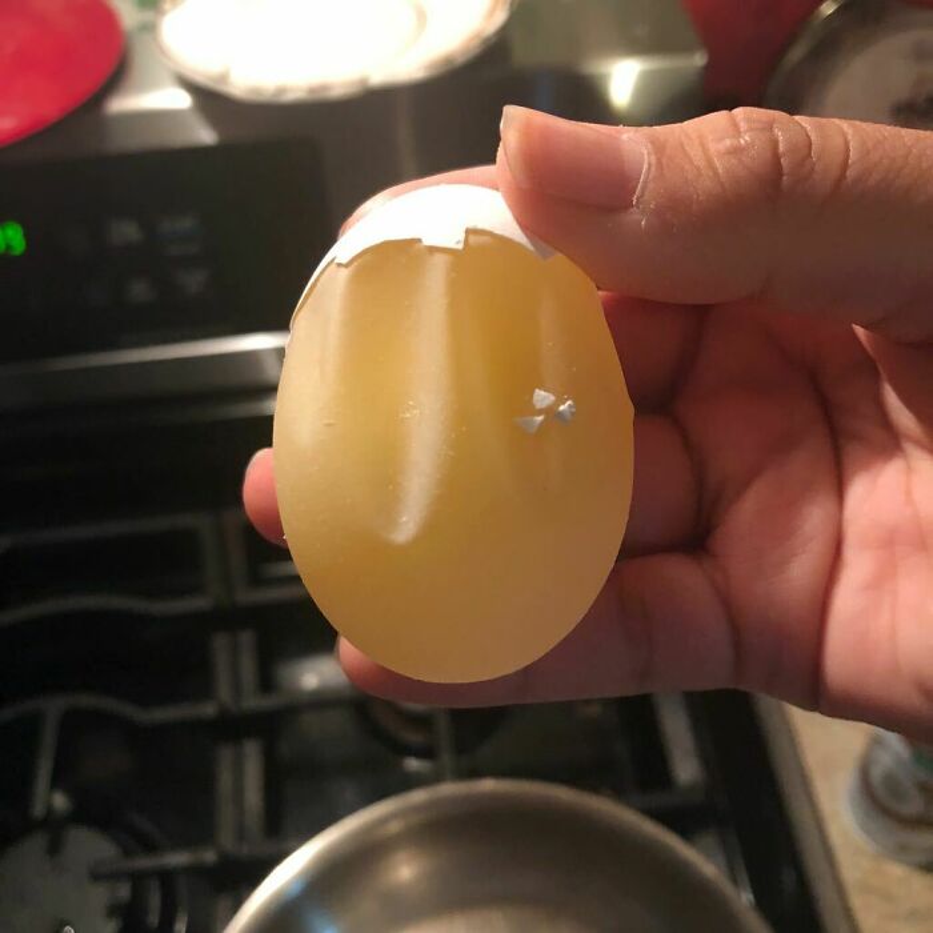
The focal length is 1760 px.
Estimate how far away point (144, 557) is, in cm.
29.1
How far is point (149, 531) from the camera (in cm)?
28.4
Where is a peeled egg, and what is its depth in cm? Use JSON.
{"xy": [453, 437], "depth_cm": 19.8}
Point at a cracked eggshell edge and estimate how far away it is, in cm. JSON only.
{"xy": [428, 225], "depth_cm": 20.0}
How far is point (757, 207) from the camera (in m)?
0.221
